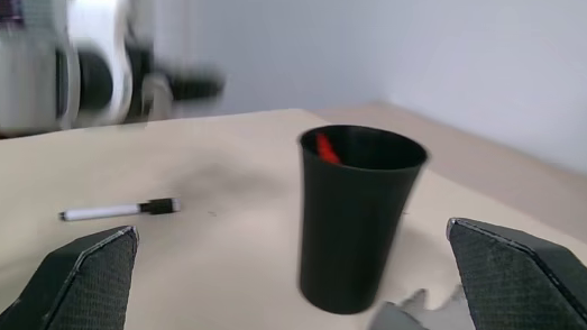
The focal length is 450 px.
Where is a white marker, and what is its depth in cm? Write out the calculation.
Pixel: (119, 210)
Opposite edges: (59, 217), (179, 204)
Size in the image = √((179 − 59)² + (217 − 204)²) = 121 px
Physical size ≈ 10.6 cm
Distance = focal length × physical size / size in the image = 450 × 10.6 / 121 = 39.4 cm
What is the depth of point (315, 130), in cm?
29.7
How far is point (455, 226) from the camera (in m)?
0.102
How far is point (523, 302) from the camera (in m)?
0.074
